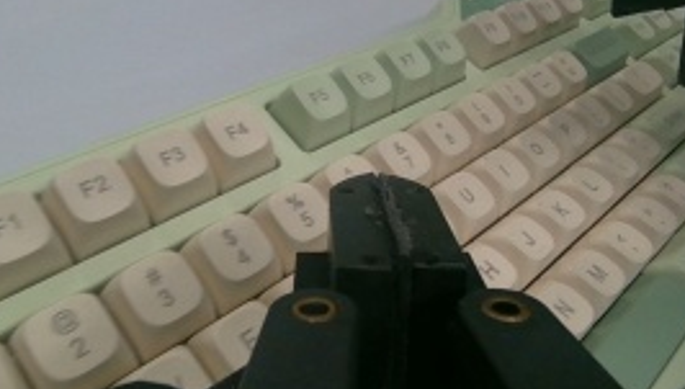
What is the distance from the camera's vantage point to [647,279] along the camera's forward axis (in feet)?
0.533

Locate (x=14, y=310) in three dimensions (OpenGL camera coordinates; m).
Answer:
(-0.064, -0.023, -0.105)

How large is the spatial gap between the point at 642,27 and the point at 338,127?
0.167 m

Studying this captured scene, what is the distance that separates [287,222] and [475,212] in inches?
2.15

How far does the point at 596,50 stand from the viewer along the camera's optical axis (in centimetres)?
22.5

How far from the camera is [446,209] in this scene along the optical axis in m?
0.152

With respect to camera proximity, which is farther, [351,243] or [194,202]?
[194,202]

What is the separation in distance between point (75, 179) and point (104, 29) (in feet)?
0.380

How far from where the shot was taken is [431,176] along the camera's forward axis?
15.9cm

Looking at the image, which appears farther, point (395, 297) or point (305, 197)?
point (305, 197)

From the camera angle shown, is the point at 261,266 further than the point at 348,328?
Yes

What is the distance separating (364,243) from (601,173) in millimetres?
129

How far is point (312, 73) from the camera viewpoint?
16.4 centimetres

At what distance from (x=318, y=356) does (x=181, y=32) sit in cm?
18.9

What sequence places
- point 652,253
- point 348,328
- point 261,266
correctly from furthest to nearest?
point 652,253
point 261,266
point 348,328

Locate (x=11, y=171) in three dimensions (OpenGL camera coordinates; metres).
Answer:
(-0.097, 0.007, -0.159)

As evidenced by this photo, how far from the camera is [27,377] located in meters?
0.095

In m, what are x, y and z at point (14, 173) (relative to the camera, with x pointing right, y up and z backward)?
(-0.096, 0.006, -0.159)

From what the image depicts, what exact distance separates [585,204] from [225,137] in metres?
0.109

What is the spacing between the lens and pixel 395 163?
6.01 inches

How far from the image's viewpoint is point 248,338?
0.368 feet

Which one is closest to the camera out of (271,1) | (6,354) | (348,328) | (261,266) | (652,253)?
(348,328)

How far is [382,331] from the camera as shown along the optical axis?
77 mm
